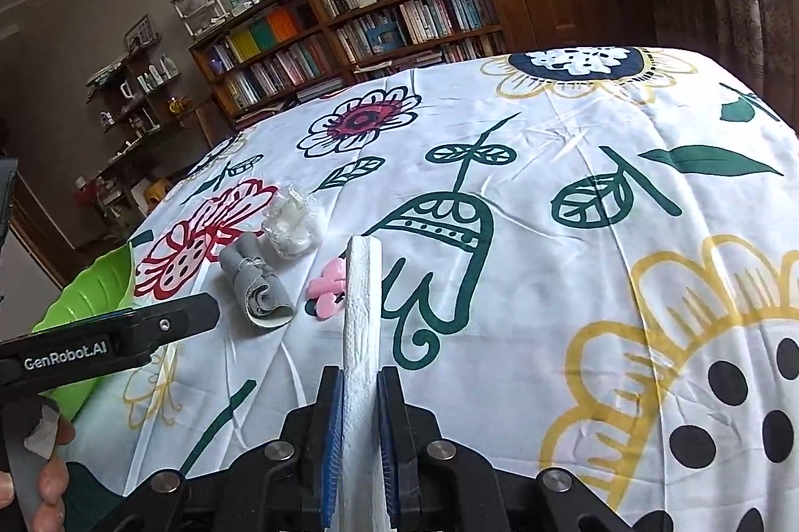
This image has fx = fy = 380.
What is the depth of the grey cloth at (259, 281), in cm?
23.1
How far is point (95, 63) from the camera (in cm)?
202.6
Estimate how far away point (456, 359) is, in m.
0.15
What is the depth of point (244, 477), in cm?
6.5
